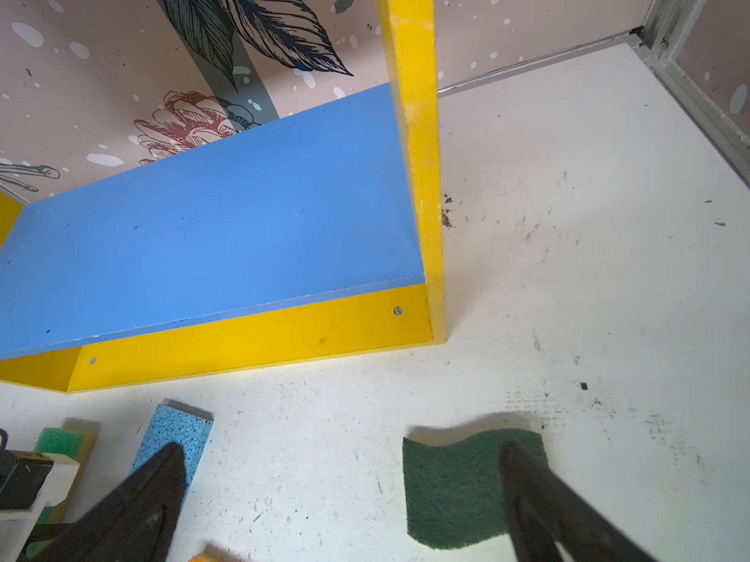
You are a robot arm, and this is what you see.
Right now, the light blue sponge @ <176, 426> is 33.4cm from the gripper tips.
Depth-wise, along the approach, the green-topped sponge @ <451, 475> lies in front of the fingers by 9.6cm.
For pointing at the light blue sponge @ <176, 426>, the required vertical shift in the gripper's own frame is down.
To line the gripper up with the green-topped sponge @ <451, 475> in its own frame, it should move 8.9cm to the right and 15.9cm down.
